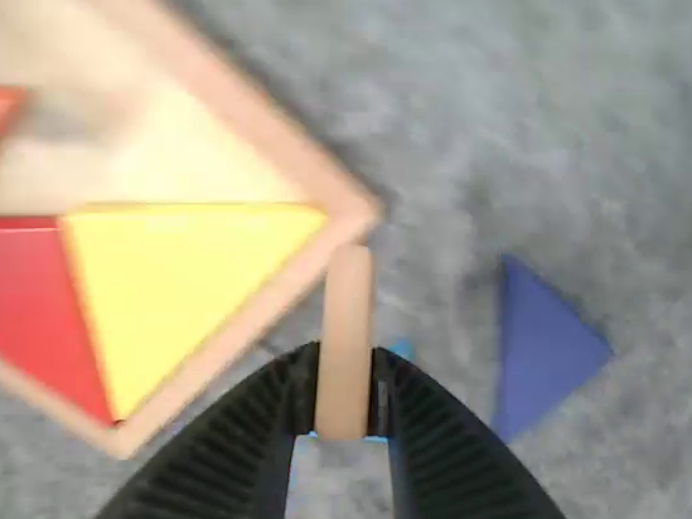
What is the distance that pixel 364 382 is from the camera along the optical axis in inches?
4.59

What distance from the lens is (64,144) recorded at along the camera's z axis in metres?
0.154

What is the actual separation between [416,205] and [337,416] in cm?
6.7

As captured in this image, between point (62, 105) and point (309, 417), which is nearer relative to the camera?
point (309, 417)

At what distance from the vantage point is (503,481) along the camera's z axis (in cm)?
8.7

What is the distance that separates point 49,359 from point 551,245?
149 mm

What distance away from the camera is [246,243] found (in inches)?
6.14

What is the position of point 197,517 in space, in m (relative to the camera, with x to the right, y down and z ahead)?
(-0.021, 0.037, 0.081)

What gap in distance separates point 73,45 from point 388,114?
0.078 m

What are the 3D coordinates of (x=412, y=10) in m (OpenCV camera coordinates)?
(0.016, -0.060, 0.139)

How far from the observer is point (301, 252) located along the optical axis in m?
0.157

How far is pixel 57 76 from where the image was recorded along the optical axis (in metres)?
0.147

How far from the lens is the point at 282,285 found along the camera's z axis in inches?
6.33

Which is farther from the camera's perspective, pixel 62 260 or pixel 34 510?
pixel 34 510

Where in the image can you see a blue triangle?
(537, 342)

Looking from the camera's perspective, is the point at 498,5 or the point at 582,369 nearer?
the point at 498,5

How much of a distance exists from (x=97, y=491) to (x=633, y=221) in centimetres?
19.8

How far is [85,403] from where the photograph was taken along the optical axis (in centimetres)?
17.7
